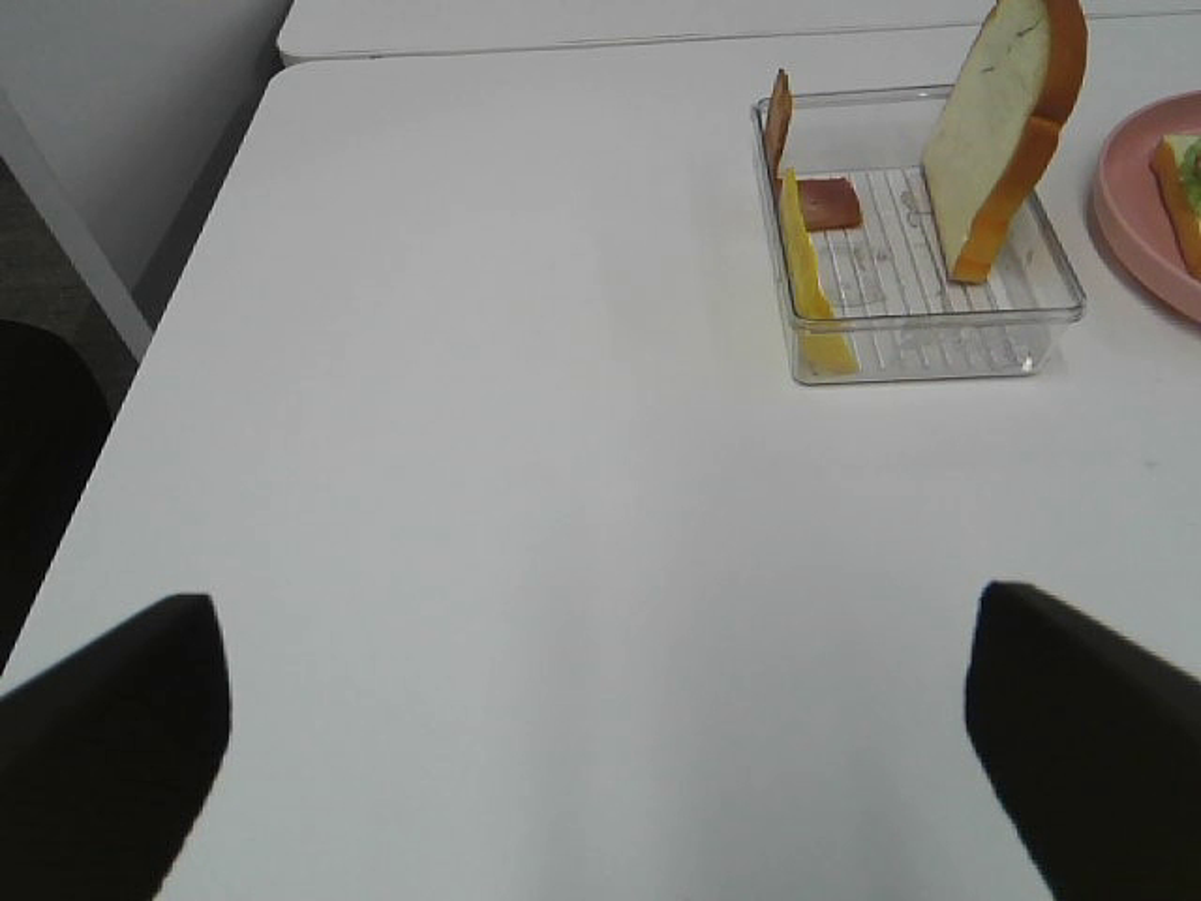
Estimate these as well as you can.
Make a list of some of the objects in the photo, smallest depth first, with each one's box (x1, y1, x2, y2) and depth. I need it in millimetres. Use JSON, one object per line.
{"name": "yellow toy food strip", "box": [779, 169, 859, 374], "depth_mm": 447}
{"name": "bread slice", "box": [921, 0, 1087, 283], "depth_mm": 464}
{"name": "clear plastic basket", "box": [753, 86, 1085, 385], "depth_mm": 508}
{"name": "pink plate", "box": [1092, 92, 1201, 321], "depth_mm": 522}
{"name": "bread slice", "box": [1152, 135, 1201, 278], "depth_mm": 527}

